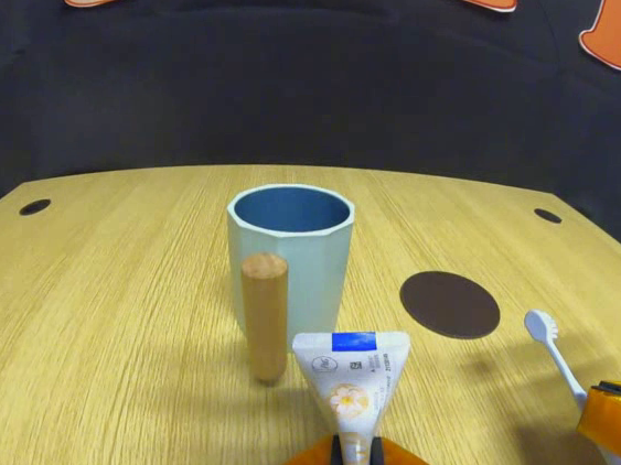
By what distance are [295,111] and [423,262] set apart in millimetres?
377

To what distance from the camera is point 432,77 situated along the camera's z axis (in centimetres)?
53.5

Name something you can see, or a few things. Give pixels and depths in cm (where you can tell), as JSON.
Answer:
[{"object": "toothbrush", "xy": [569, 381]}, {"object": "toothpaste tube", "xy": [352, 384], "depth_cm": 13.8}, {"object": "smooth wooden peg", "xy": [265, 315], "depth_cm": 18.4}]

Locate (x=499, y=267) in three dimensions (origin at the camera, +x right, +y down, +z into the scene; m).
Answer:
(0.229, 0.042, 0.384)

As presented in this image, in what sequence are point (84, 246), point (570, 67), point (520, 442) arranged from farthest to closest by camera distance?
point (570, 67)
point (84, 246)
point (520, 442)

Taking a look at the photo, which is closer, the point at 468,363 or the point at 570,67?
the point at 468,363

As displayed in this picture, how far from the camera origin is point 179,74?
0.522 m

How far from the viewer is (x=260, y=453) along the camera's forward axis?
17.1cm

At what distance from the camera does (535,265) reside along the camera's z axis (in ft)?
1.303

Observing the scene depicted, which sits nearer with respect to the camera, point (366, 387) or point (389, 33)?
point (366, 387)

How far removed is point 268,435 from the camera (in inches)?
7.23

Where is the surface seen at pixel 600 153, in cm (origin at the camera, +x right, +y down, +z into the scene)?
(65.6, -25.0, 60.1)

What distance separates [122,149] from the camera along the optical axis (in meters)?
0.591

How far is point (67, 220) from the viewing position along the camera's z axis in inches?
17.64

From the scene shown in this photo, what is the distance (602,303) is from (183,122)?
719mm

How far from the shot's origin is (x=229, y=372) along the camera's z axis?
8.98 inches

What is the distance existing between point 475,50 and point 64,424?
0.762 m

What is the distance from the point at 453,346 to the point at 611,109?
75.0cm
